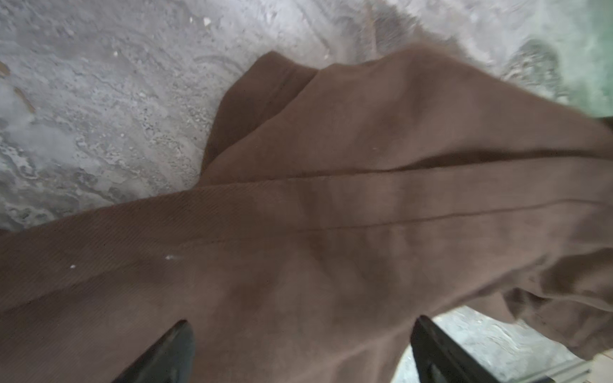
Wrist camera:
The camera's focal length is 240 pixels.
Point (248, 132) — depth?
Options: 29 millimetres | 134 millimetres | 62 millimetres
134 millimetres
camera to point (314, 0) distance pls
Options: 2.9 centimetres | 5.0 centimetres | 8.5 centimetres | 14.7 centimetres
14.7 centimetres
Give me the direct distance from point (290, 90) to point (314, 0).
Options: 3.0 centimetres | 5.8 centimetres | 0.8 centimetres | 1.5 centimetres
5.8 centimetres
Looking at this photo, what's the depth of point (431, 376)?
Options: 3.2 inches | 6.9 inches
3.2 inches
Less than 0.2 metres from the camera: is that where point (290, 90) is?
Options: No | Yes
Yes
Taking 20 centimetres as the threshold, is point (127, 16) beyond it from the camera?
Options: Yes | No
No
